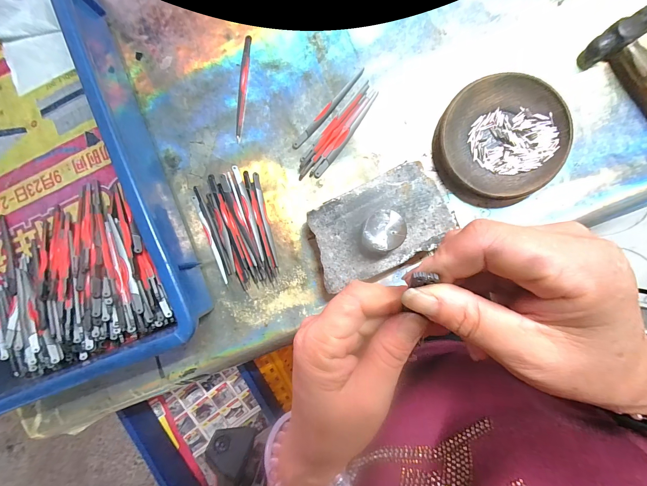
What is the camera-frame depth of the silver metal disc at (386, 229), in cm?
23.5
